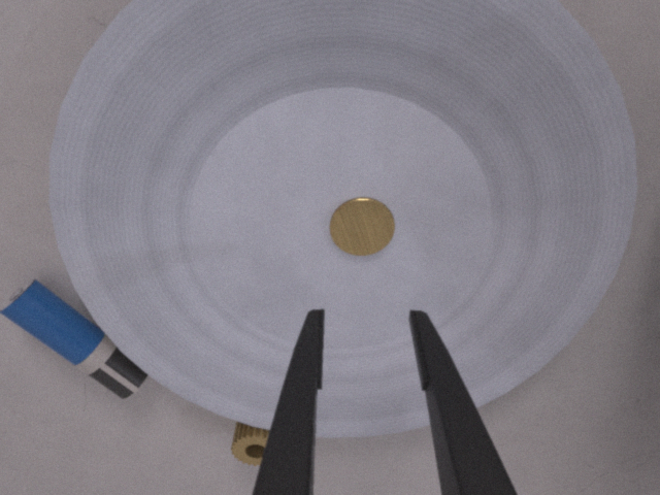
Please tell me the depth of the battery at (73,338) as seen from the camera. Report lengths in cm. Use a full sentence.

From where the picture was taken, the battery at (73,338) is about 19.8 cm away.

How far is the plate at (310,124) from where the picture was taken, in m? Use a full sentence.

In this image, the depth of the plate at (310,124) is roughly 0.160 m.

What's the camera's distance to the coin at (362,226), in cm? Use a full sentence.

The z-distance from the camera to the coin at (362,226) is 17.9 cm.

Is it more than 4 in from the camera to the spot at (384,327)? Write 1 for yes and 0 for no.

1

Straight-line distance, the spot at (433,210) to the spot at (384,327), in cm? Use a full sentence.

A string stretched from the spot at (433,210) to the spot at (384,327) would measure 6.1 cm.

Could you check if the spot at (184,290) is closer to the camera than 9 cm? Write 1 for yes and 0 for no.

0

